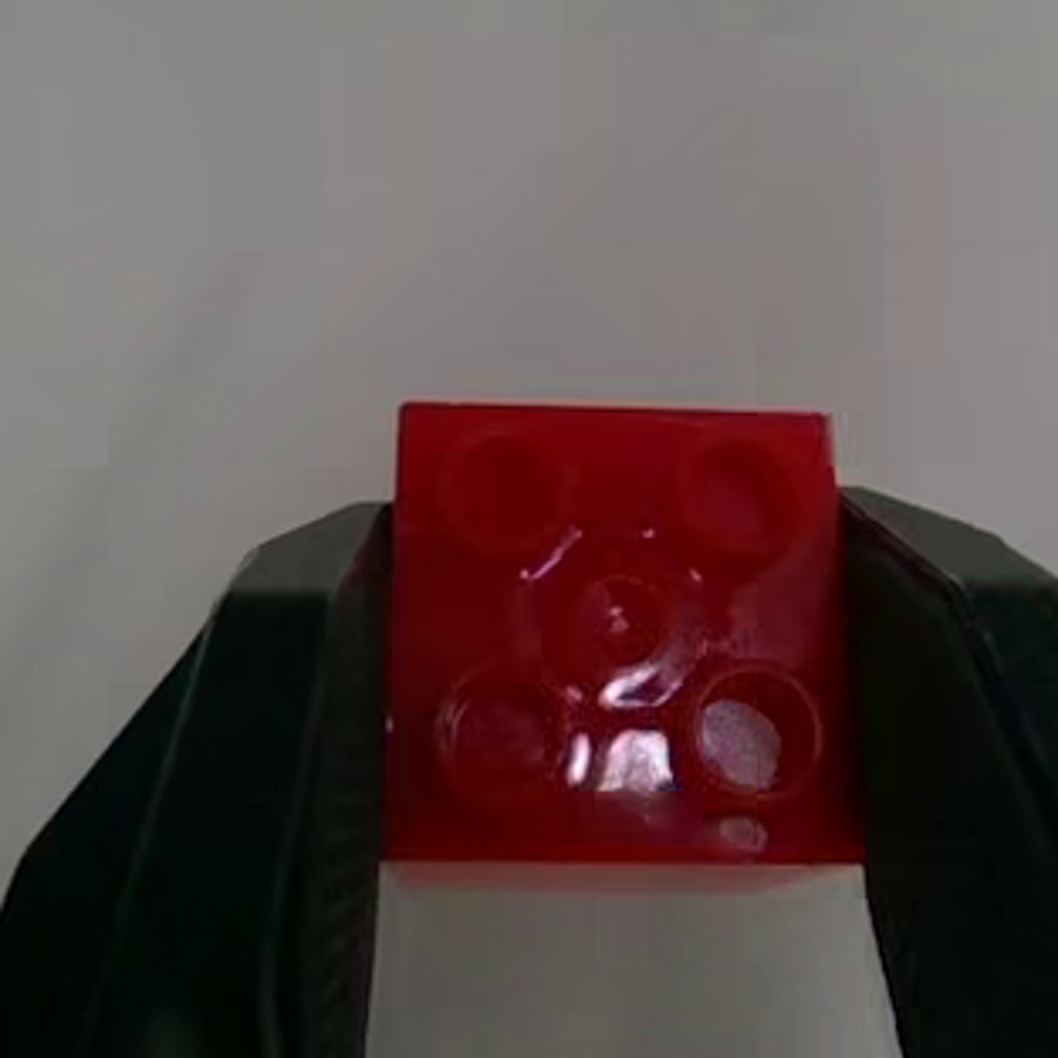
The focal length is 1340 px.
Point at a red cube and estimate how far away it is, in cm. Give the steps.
Pixel: (623, 637)
Edges: (621, 865), (626, 412)
Apparent size = sqrt((626 - 621)**2 + (865 - 412)**2) = 453 px
Physical size ~ 3.0 cm
Depth = focal length * physical size / apparent size = 1340 * 3.0 / 453 = 8.9 cm
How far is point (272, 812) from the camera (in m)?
0.063
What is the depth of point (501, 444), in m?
0.092
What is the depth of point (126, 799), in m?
0.065
